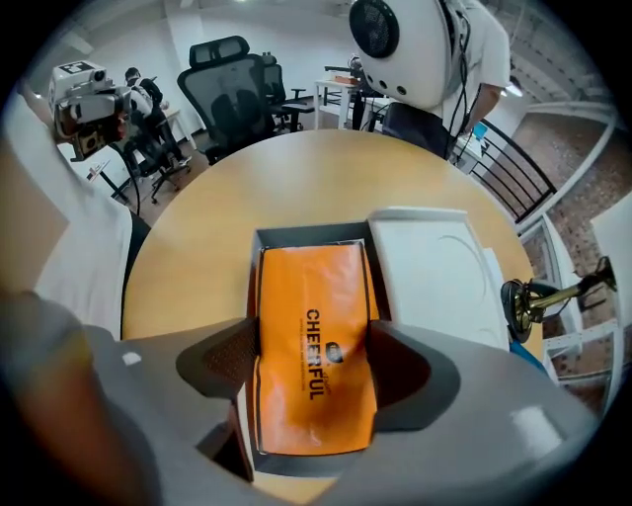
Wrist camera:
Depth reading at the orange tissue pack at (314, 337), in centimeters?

Roughly 11.4 centimetres from the viewpoint.

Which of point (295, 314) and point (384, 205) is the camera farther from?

Point (384, 205), it's more distant.

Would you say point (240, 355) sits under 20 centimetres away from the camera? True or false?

true

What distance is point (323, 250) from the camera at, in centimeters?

It's 13.3 centimetres away.

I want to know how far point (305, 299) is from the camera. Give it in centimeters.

Estimated at 12.2 centimetres.

